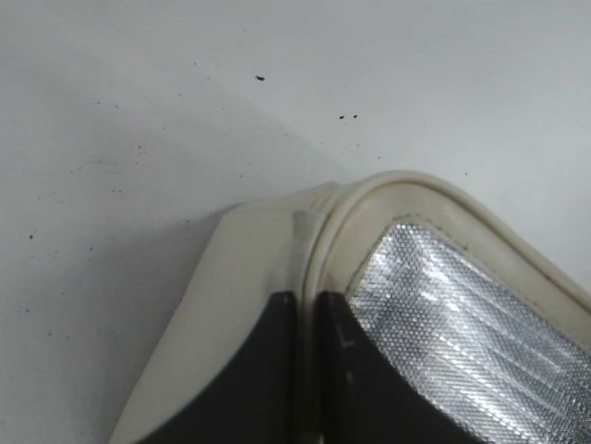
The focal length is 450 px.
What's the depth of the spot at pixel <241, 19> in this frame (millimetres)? Somewhere near 256 mm.
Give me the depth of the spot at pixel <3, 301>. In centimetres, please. It's 21.4 cm away.
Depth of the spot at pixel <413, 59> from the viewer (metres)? About 0.285 m from the camera.
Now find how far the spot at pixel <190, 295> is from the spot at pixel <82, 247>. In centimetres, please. That's roughly 5.8 cm.
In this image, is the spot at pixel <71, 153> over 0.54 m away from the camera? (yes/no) No.
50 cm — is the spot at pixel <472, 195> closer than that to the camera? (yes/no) Yes.
